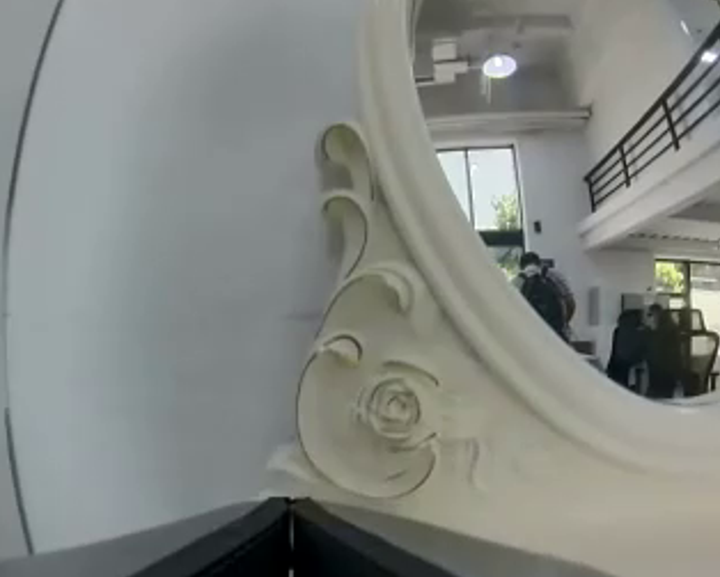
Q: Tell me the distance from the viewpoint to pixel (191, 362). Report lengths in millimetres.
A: 359
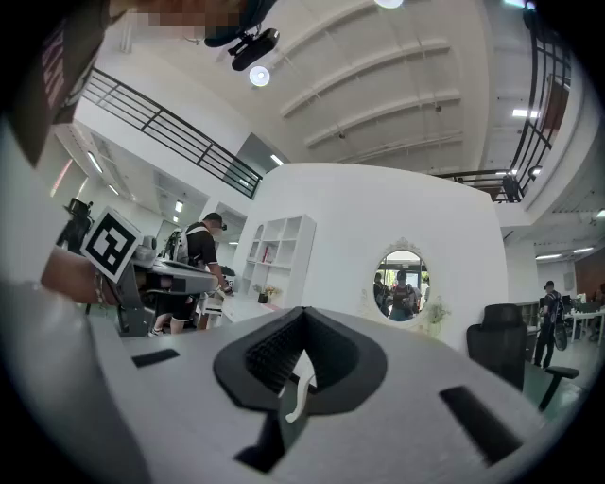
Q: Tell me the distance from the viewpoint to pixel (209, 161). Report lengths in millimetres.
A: 2808
